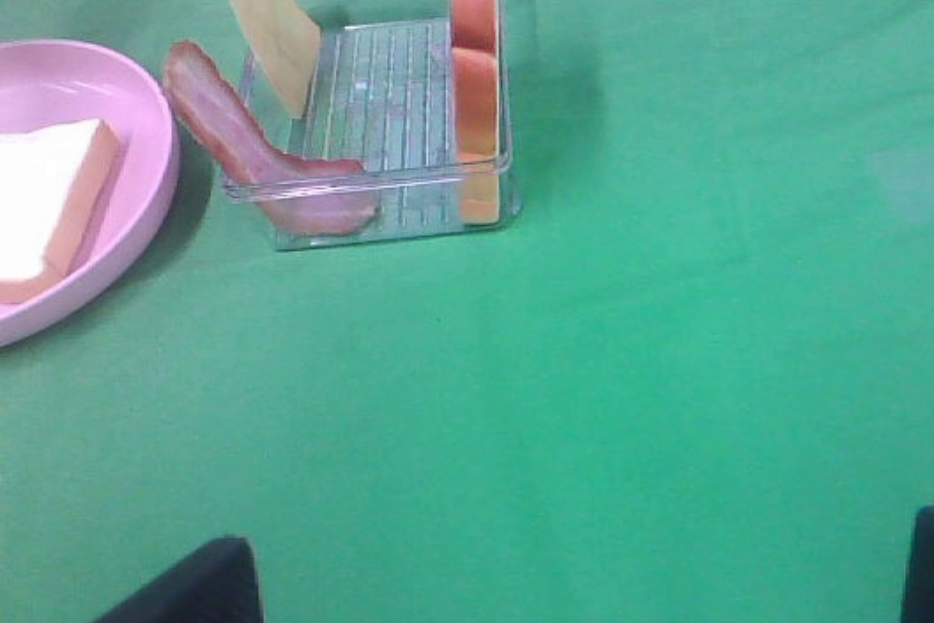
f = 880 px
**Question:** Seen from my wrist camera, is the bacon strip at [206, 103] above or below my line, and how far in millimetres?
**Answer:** up 36

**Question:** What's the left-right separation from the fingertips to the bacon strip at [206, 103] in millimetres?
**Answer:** left 150

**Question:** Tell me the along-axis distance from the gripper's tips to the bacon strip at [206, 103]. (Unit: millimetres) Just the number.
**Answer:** 304

